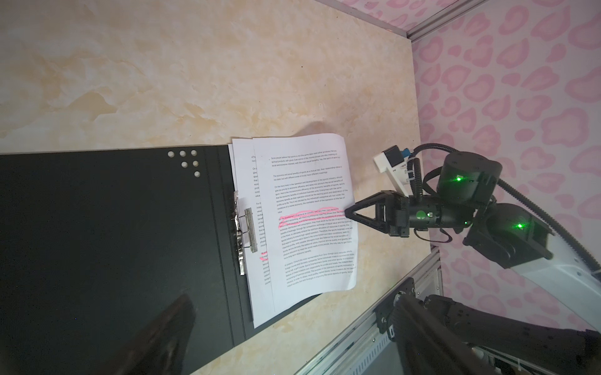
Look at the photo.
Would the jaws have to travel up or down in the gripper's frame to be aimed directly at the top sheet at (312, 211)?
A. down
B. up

A

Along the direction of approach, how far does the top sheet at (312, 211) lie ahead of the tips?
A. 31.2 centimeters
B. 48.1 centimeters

A

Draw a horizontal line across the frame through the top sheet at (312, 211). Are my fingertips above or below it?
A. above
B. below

B

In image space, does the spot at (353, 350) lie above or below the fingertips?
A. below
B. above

A

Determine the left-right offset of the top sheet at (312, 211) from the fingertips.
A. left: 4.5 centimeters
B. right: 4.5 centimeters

B

